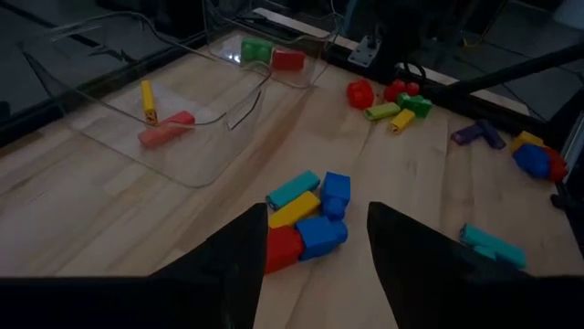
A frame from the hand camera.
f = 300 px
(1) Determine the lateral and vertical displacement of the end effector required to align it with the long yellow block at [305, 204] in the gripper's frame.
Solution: It's 0.002 metres to the right and 0.109 metres down in the gripper's frame.
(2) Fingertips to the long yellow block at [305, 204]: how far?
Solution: I estimate 0.251 metres.
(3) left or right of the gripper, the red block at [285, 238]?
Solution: Left, as far as I can tell.
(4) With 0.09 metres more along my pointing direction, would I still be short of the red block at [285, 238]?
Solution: yes
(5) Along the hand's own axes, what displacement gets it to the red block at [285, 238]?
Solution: In the tool frame, the offset from the fingertips to the red block at [285, 238] is 0.020 metres to the left, 0.117 metres down and 0.163 metres forward.
